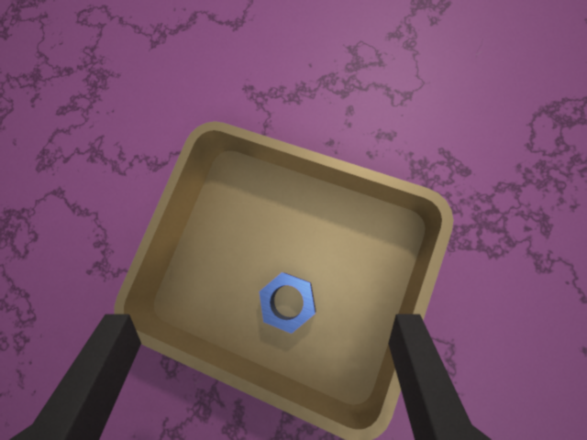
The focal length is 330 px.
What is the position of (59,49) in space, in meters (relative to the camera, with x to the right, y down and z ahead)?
(-0.160, -0.116, 0.225)

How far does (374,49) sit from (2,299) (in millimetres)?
269

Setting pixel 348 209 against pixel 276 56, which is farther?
pixel 276 56

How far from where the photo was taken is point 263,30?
0.686ft

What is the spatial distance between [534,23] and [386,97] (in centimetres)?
9.4

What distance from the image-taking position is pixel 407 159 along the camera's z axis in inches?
7.26

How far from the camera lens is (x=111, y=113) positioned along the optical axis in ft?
0.693

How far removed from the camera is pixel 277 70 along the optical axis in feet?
0.667

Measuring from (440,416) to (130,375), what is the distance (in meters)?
0.165

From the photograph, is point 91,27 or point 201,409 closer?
point 201,409

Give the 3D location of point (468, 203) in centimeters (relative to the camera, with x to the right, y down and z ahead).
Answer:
(9.3, -0.9, 17.7)

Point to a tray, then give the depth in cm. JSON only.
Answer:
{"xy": [305, 231], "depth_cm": 18.1}

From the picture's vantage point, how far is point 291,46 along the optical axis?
0.672ft

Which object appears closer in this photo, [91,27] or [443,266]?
[443,266]

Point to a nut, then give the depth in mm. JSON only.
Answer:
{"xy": [273, 313], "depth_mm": 163}

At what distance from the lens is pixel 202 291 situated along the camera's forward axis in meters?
0.182

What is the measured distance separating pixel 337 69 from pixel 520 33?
10.5cm

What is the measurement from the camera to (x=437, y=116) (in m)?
0.187

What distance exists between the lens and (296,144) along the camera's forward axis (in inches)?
7.61
